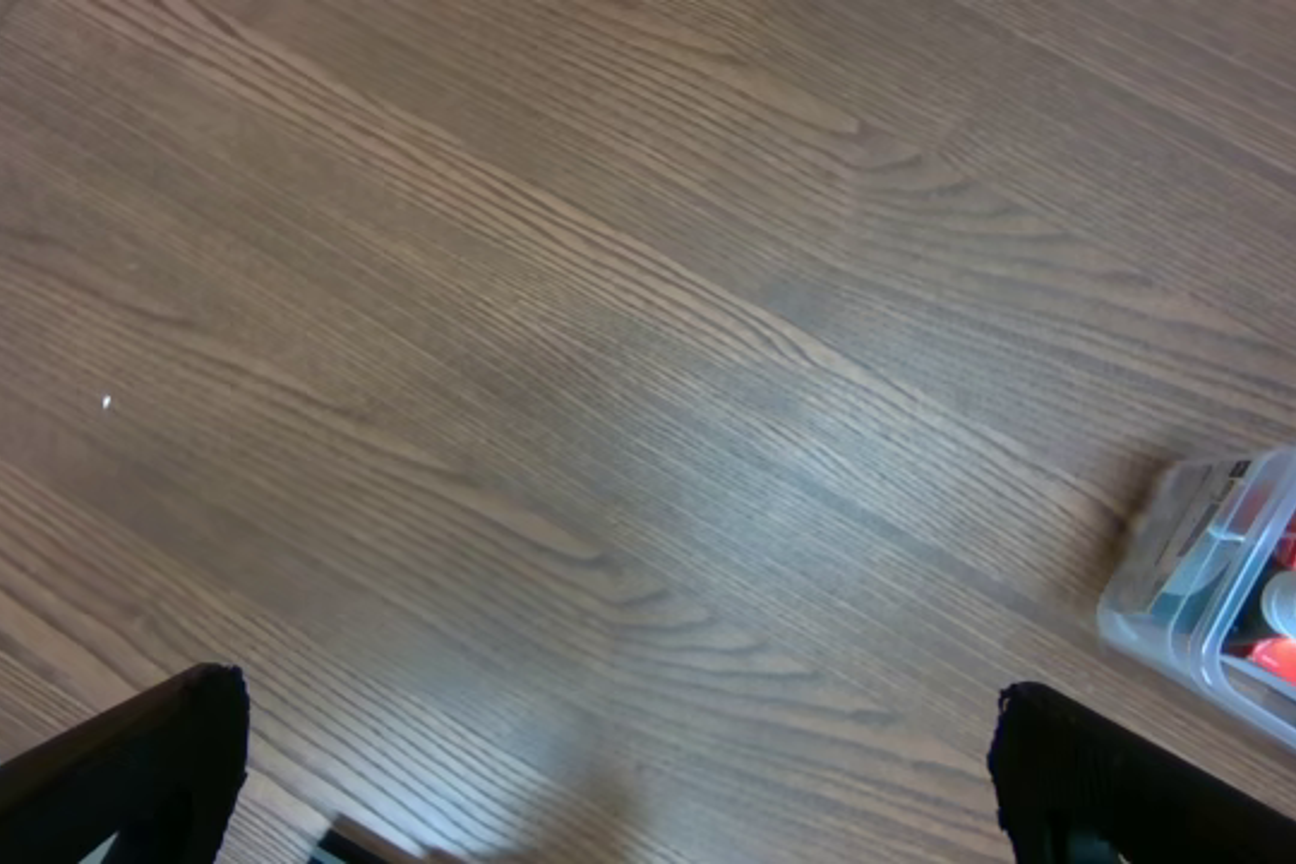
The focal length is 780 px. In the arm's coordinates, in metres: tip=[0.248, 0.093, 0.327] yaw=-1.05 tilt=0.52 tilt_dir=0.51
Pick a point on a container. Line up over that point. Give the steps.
Container: pixel (1215, 519)
Spot straight below the gripper: (611, 535)
Error right in the image ≈ 0.284 m
Error up in the image ≈ 0.013 m
Image right, in the arm's axes = (cos(yaw), sin(yaw)) = (cos(-1.05), sin(-1.05)) = (0.498, -0.867)
Image up, in the arm's axes = (-sin(yaw), cos(yaw)) = (0.867, 0.498)
Move = error right × image right + error up × image up = 0.284 × (0.498, -0.867) + 0.013 × (0.867, 0.498) = (0.153, -0.240) m
Goal = tip + move = (0.248, 0.093) + (0.153, -0.240) = (0.401, -0.147) m
Length of the move = √(0.153² + (-0.240)²) = 0.285 m
Lined up already (within 0.02 m)? 0.285 ≥ 0.02, so no
